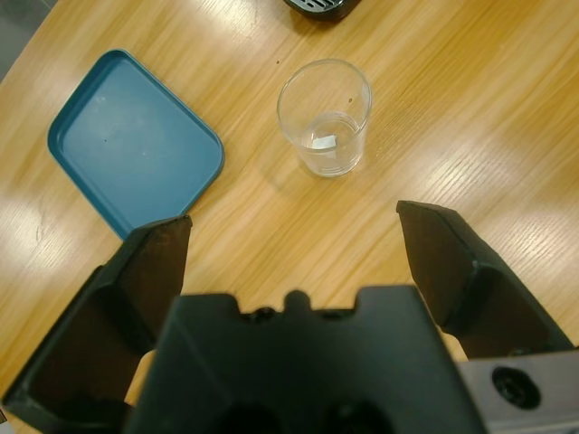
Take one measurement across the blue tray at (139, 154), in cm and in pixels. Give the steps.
True size ≈ 17.3 cm
Edge pixels: (85, 195), (176, 99)
Size in the image = √((176 − 85)² + (195 − 99)²) = 132 px
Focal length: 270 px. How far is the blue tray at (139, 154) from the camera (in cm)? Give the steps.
Distance = focal length × true size ÷ size in the image = 270 × 17.3 ÷ 132 = 35.4 cm
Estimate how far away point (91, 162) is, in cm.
35.4
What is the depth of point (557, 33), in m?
0.240
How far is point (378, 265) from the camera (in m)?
0.269
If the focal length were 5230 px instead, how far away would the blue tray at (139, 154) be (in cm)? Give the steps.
Distance = focal length × true size ÷ size in the image = 5230 × 17.3 ÷ 132 = 685.4 cm
